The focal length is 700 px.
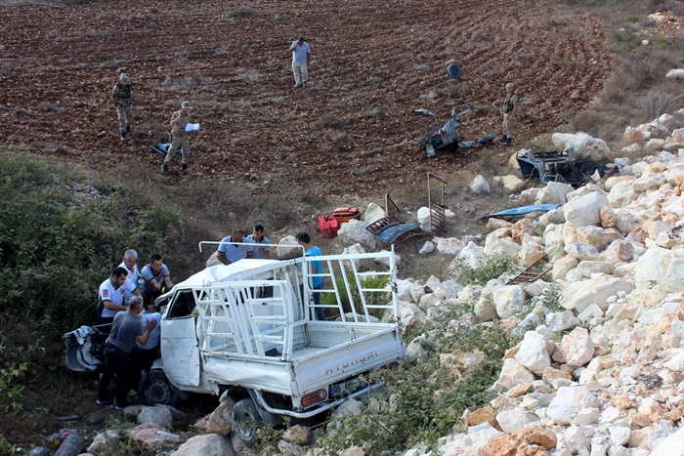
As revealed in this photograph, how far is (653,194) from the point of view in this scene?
1071 centimetres

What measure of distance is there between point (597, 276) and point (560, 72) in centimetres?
1529

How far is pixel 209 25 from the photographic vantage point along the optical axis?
2503 centimetres

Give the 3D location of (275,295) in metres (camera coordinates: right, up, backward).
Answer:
(-0.79, -0.79, -8.27)

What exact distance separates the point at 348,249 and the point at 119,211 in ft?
12.9

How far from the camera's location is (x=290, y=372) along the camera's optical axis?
676 cm

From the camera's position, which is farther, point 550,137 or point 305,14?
point 305,14

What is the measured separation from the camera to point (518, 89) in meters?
20.7

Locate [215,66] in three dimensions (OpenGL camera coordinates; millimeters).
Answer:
(-3809, 4853, -21203)

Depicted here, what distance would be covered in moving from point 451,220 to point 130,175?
6.34 m

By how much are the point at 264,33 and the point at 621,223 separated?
1747 centimetres

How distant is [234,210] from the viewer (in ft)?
45.4

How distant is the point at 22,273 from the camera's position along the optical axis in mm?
9461

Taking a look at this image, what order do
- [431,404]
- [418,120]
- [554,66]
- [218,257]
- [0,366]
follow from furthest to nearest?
[554,66], [418,120], [218,257], [0,366], [431,404]

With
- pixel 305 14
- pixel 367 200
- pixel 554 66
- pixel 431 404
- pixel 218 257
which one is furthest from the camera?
pixel 305 14

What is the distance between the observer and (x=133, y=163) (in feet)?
48.0

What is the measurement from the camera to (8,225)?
10156mm

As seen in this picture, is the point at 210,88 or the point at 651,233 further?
the point at 210,88

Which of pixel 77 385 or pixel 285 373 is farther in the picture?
pixel 77 385

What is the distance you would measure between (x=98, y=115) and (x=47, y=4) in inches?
507

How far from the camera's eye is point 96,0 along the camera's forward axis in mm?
27719

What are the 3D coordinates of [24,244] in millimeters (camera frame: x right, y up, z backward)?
(-4481, -235, -9953)

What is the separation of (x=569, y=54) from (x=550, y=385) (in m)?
19.1
